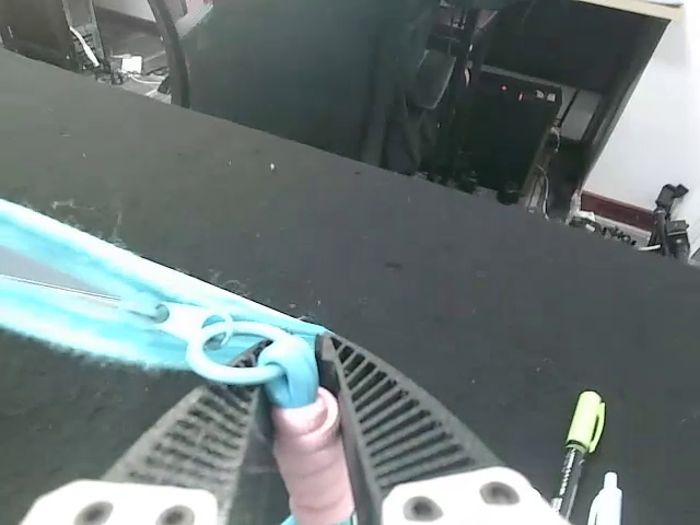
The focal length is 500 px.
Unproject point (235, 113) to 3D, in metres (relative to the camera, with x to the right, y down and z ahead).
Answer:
(-0.155, -0.210, 0.715)

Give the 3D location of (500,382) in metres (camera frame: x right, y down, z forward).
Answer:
(0.100, 0.079, 0.318)

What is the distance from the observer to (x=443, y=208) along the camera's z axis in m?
0.436

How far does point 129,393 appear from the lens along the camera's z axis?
0.301 m

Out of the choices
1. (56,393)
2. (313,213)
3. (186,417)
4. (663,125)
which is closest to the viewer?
(186,417)

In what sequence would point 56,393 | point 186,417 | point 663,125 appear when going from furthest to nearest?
point 663,125
point 56,393
point 186,417

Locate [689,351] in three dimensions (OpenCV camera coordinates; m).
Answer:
(0.236, 0.063, 0.339)

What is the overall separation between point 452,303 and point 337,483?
258 mm

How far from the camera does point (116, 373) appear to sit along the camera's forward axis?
310 millimetres

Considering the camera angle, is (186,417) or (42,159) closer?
(186,417)

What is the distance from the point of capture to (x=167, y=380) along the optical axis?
30.9 cm

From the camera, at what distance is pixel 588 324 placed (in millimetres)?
353

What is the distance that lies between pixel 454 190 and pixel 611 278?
0.487 ft

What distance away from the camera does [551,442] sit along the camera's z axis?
291 mm

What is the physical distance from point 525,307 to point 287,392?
29.0 cm

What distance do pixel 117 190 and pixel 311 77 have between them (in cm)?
34.5

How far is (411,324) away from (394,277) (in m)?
0.045

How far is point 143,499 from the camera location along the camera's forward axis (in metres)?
0.073

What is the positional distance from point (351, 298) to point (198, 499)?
28.9 cm

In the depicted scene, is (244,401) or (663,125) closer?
(244,401)

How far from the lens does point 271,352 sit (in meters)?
0.110

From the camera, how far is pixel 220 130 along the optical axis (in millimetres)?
513

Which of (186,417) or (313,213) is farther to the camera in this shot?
(313,213)
